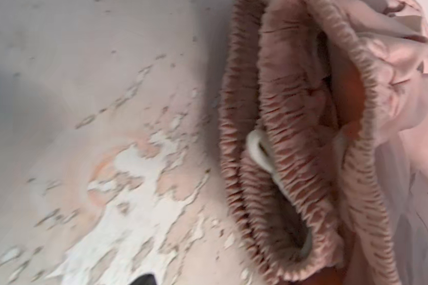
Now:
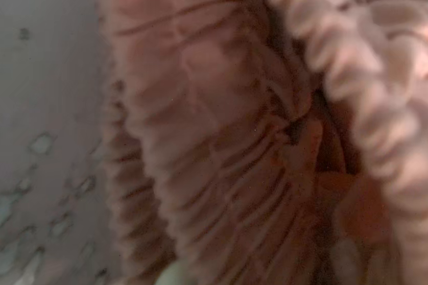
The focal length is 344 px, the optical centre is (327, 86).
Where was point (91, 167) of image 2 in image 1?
[210, 111]
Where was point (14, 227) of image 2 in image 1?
[179, 131]
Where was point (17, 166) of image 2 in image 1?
[184, 101]
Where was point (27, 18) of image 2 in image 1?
[197, 32]
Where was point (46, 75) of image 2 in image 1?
[200, 59]
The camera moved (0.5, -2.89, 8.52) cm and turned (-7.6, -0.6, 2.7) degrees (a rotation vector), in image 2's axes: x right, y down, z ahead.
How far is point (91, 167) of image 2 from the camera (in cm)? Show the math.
In image 1: (210, 111)
Lens distortion: small, but non-square pixels can throw off triangulation
Depth by eye ≈ 9.1 cm
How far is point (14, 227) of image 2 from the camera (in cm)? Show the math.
In image 1: (179, 131)
Lens distortion: small, but non-square pixels can throw off triangulation
Depth by eye ≈ 7.9 cm
